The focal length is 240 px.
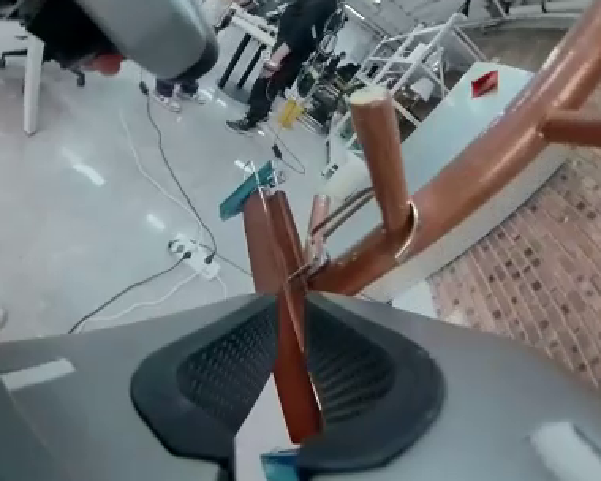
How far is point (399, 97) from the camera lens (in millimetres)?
1934

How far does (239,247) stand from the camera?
1.25 meters

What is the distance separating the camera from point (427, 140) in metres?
1.13

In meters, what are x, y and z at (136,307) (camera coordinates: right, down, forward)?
(-0.584, 0.272, 0.789)

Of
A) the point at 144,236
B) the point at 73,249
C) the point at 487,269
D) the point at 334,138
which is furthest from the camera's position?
the point at 334,138

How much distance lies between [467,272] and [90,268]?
5.924 ft

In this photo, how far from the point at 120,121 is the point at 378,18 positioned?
16.536ft

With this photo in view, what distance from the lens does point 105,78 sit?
1171 mm

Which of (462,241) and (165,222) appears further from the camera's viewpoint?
(462,241)

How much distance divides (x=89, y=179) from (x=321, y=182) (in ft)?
6.16

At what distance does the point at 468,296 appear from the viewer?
1.21m

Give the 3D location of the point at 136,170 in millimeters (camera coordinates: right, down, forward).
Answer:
(-864, -330, 1066)

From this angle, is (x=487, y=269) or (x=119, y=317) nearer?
(x=119, y=317)

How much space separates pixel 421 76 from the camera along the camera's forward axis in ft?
5.74

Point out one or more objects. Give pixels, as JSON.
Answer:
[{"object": "hook", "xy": [410, 233]}, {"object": "peg", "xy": [380, 157]}]

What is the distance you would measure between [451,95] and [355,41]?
13.496 ft

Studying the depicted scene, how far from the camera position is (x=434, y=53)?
154.7cm

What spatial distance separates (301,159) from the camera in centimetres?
231.8
